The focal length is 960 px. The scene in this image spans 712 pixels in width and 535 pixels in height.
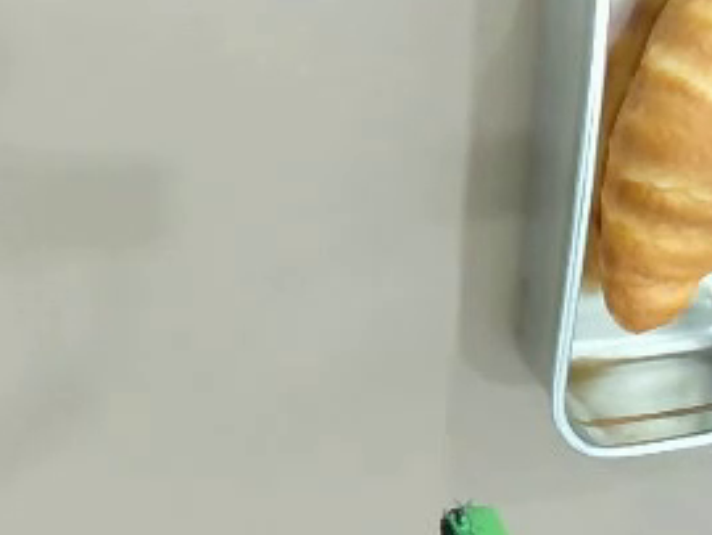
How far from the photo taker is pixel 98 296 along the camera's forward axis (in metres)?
0.305

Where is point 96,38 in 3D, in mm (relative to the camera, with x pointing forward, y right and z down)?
(275, -77, -70)

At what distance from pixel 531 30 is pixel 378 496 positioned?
183 millimetres

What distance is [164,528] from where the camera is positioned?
1.132 feet

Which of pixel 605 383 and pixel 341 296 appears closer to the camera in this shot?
pixel 341 296

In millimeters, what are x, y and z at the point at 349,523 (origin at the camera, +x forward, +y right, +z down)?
(366, -1, 100)

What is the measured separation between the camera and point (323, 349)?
33.4cm

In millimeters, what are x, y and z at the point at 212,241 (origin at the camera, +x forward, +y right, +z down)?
(309, -47, -9)

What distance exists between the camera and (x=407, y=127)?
1.025 feet

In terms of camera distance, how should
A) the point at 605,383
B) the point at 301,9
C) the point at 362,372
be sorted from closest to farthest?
the point at 301,9 < the point at 362,372 < the point at 605,383

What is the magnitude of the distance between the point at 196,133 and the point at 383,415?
12.7 cm

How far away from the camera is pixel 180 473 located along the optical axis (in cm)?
33.8

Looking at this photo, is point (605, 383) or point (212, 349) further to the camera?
point (605, 383)

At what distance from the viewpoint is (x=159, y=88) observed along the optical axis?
286mm

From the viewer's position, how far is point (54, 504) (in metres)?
0.329

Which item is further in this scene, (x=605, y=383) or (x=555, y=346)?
(x=605, y=383)

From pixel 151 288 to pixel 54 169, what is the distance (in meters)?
0.051

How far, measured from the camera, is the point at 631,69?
324mm

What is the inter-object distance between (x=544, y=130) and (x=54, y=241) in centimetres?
16.7

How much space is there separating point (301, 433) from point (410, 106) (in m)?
0.124

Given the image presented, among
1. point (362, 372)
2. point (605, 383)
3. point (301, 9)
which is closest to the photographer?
point (301, 9)

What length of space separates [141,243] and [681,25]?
7.52 inches

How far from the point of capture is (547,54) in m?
0.313
